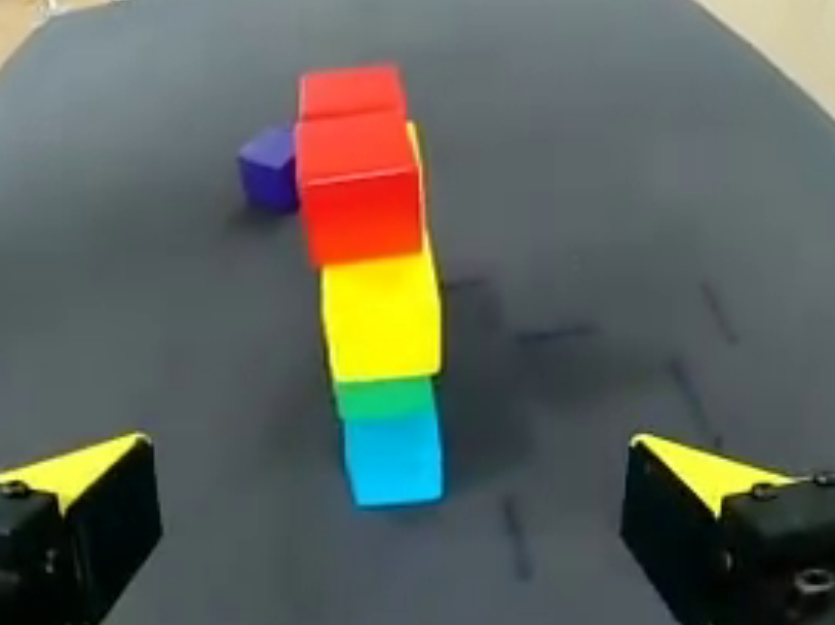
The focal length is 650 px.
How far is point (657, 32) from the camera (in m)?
0.507
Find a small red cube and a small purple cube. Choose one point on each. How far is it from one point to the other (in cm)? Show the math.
Small red cube: pixel (355, 161), depth ≈ 16.3 cm
Small purple cube: pixel (266, 164), depth ≈ 32.5 cm
Offset across the image ≈ 6.1 cm
Depth offset = 32.5 - 16.3 = 16.2 cm
Total distance = √(offset across the image² + depth offset²) = √(6.1² + 16.2²) = 17.3 cm
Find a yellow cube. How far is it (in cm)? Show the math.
Position in the image: (377, 303)
Edge pixels: (323, 320), (439, 307)
Size in the image = √((439 - 323)² + (320 - 307)²) = 117 px
Physical size ≈ 3.0 cm
Distance = focal length × physical size / size in the image = 650 × 3.0 / 117 = 16.7 cm
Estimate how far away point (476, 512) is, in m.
0.206
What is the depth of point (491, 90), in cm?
43.4
